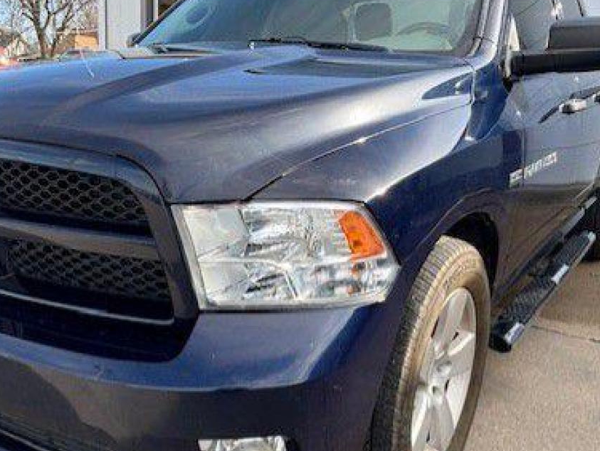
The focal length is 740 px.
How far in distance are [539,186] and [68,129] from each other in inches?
71.3

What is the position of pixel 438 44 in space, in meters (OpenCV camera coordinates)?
(0.46, -0.61, 2.58)

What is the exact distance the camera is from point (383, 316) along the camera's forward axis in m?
1.65

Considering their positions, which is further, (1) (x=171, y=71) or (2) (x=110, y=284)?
(1) (x=171, y=71)

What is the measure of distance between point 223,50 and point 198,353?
1.40 metres

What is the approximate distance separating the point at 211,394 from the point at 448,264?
0.77 m

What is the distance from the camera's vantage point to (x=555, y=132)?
9.62 feet

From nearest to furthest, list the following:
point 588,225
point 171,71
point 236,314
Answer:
point 236,314
point 171,71
point 588,225

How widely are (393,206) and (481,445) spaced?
125 centimetres

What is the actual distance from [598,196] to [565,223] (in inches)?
45.8

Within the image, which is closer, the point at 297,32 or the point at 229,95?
the point at 229,95

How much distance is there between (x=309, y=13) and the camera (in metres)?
2.93

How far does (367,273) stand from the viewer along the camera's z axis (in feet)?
5.34

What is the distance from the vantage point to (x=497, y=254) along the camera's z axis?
8.17 feet

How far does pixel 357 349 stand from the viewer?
1.59m

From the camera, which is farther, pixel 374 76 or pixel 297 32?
pixel 297 32

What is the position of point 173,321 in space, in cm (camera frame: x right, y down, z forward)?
(-27, 21, 158)

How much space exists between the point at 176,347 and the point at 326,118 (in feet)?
2.06

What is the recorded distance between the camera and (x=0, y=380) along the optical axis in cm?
165

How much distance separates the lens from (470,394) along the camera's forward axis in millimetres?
2362

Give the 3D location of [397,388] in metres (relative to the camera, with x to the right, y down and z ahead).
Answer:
(0.23, 0.39, 1.78)

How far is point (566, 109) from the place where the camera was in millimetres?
3060

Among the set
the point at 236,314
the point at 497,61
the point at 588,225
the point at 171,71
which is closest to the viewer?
the point at 236,314
